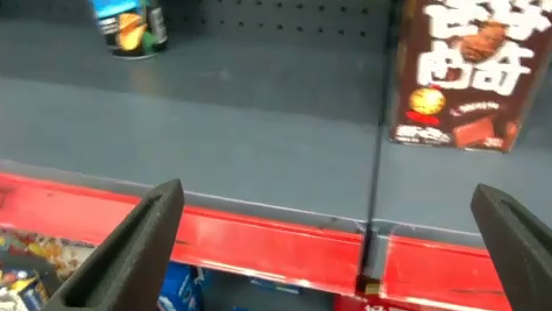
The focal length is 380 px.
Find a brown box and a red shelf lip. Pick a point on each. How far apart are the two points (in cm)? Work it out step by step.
Brown box: at (480, 40), depth ≈ 26.3 cm
Red shelf lip: at (440, 274), depth ≈ 24.7 cm
Difference in the image plane ≈ 16.2 cm
Depth difference = 26.3 − 24.7 = 1.6 cm
Total distance = √(difference in the image plane² + depth difference²) = √(16.2² + 1.6²) = 16.3 cm
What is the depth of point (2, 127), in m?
0.312
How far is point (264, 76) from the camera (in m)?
0.399
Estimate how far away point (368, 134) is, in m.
0.326
